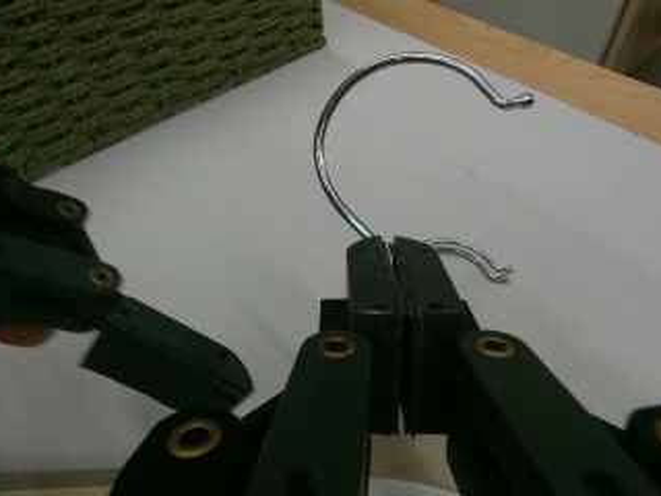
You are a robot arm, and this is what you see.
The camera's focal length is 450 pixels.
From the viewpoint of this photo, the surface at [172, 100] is 302 millimetres away.
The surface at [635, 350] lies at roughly 178 millimetres from the camera.
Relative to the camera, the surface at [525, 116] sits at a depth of 281 millimetres.
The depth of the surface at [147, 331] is 98 millimetres.
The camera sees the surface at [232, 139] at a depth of 290 millimetres.
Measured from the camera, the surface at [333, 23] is 382 millimetres away.
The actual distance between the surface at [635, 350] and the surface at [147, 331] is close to 184 millimetres.
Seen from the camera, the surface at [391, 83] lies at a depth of 318 millimetres.
